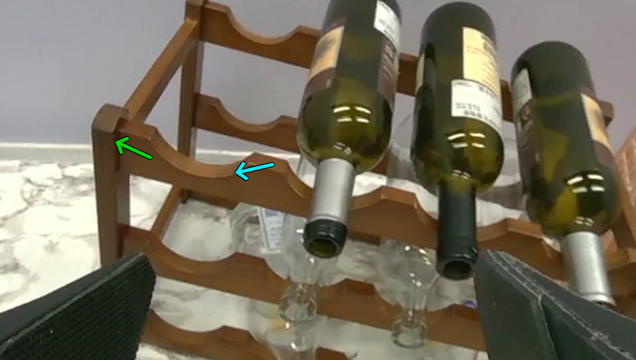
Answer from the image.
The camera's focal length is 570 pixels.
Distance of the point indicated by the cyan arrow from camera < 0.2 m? nope
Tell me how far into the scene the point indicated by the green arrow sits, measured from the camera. 0.399 m
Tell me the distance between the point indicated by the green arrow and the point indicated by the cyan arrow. 0.085 m
